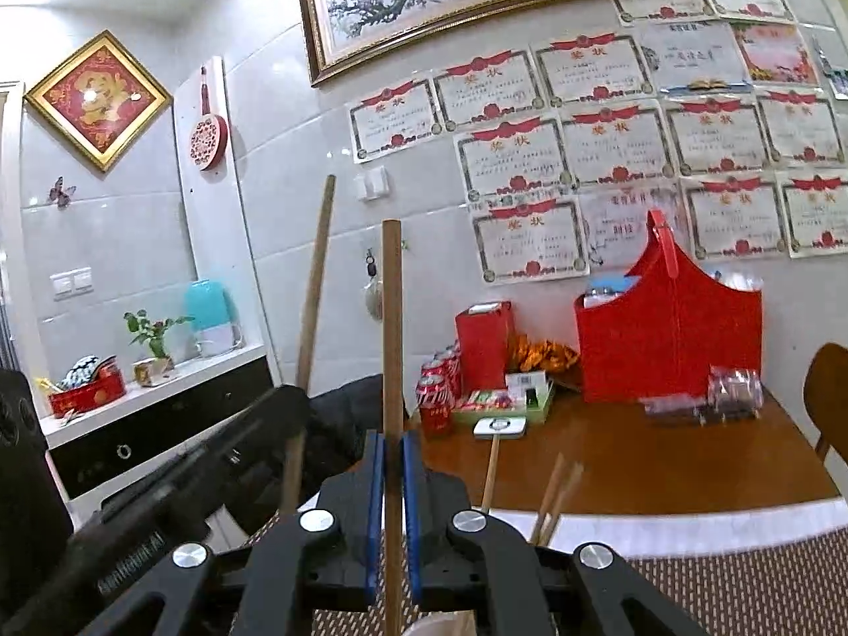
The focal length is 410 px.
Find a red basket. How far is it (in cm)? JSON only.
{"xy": [653, 342], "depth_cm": 67.3}
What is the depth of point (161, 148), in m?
1.403
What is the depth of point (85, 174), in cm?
111.1
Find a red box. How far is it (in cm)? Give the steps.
Pixel: (484, 327)
Edge pixels: (461, 350), (508, 345)
Apparent size = √((508 − 461)² + (350 − 345)²) = 47 px
Real size ≈ 11.1 cm
Depth = focal length × real size ÷ apparent size = 410 × 11.1 ÷ 47 = 96.8 cm
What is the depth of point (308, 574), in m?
0.064
